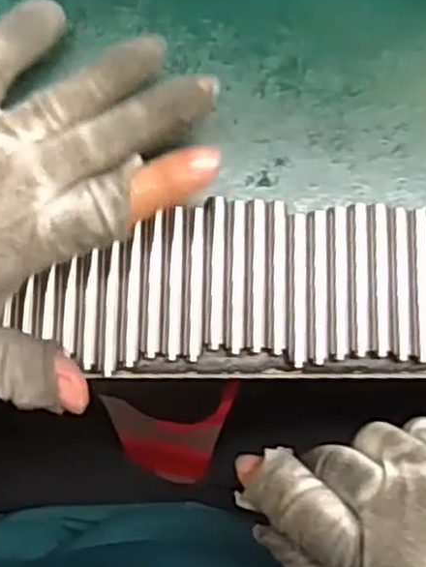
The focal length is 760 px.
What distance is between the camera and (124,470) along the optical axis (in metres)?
0.54

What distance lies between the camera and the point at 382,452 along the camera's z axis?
11.06 inches

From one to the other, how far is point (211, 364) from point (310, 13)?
0.490 feet

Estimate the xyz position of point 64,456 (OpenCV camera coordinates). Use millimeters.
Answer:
(-106, 122, 539)

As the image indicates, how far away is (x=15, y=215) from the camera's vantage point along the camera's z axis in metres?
0.24

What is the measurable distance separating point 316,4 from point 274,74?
0.04 m

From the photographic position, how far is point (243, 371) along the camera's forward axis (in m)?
0.29

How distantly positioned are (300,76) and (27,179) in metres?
0.12

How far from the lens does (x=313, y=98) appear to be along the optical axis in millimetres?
310

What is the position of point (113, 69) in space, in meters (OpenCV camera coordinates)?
(-0.036, -0.077, 0.268)

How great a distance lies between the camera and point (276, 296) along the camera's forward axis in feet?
1.11

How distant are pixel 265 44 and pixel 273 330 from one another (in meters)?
0.12

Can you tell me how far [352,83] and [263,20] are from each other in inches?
1.75

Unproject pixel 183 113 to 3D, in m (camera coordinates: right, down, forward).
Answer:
(-0.010, -0.058, 0.259)

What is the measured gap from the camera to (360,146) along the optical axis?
309 millimetres

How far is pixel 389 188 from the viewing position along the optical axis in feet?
1.01

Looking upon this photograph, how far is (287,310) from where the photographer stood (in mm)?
338
